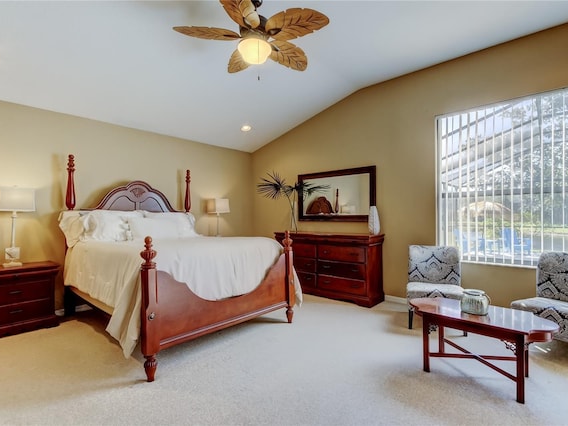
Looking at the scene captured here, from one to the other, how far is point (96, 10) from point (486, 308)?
12.5 feet

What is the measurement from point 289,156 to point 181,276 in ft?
11.3

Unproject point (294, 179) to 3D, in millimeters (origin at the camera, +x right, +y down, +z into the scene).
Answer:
(182, -577, 5334)

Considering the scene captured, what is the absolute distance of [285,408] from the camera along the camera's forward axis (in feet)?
6.11

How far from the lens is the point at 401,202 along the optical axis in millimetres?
4105

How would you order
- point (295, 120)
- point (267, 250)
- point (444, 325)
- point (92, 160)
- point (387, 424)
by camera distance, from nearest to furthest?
1. point (387, 424)
2. point (444, 325)
3. point (267, 250)
4. point (92, 160)
5. point (295, 120)

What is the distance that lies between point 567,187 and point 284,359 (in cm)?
313

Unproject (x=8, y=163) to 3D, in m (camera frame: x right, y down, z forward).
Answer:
(-2.99, -0.54, 3.40)

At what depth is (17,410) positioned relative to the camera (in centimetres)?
188

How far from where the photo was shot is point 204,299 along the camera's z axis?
2571 millimetres

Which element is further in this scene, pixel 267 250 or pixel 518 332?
pixel 267 250

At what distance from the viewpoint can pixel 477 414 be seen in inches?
69.9

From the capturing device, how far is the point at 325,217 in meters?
4.88

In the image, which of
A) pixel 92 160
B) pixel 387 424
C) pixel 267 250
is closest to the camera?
pixel 387 424

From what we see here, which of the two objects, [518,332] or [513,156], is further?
[513,156]

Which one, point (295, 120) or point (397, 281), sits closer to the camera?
point (397, 281)

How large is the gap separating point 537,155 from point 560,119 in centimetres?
38

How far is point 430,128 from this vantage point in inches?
151

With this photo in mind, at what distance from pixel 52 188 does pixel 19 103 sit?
0.97m

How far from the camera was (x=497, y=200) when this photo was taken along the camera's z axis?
11.1 ft

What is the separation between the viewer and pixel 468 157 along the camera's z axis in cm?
360

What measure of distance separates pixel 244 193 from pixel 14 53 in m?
3.66

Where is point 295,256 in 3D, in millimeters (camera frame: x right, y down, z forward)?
(173, 652, 4623)
